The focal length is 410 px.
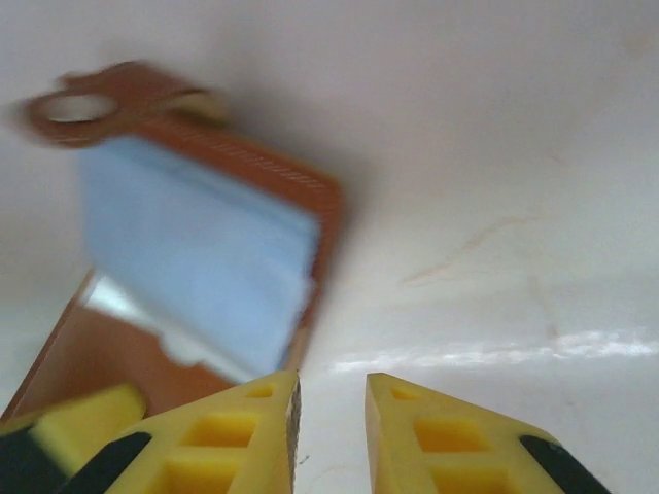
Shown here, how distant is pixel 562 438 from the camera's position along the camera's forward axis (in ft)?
0.409

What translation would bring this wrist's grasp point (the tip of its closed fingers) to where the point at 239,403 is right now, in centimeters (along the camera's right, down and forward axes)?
(-1.8, -0.5, -2.0)

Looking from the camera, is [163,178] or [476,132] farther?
[163,178]

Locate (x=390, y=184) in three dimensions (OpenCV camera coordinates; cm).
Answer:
(2.0, -1.9, 12.5)

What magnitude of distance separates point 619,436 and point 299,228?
11.2cm

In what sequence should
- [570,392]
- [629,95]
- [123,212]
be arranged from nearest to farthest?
[629,95]
[570,392]
[123,212]

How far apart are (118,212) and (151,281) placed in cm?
2.8

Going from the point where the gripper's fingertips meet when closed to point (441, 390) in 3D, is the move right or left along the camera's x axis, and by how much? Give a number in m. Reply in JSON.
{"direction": "right", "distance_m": 0.037}

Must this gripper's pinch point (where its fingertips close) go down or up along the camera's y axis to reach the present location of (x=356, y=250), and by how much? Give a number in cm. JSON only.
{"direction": "up", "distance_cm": 3.2}

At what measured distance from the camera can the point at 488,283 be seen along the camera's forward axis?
0.121 meters

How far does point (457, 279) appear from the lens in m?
0.125

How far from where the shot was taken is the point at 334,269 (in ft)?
0.460

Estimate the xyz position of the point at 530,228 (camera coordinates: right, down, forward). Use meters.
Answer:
(0.057, -0.005, 0.113)

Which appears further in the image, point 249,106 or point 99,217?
point 99,217

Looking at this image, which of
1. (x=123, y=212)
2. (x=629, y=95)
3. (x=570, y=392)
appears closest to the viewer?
(x=629, y=95)

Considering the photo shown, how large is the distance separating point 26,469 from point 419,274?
0.146m

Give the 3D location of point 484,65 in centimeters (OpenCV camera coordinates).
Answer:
(4.2, -4.9, 10.7)

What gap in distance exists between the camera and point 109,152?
141 mm

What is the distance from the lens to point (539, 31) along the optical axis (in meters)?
0.101

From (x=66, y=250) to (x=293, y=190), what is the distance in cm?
14.1

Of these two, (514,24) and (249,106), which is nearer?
(514,24)

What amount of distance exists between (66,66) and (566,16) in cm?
17.9

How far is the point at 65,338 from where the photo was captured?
0.193 m

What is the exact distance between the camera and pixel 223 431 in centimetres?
7.2

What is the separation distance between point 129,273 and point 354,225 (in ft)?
0.308

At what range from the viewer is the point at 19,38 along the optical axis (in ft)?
0.559

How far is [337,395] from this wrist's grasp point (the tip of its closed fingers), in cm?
6.4
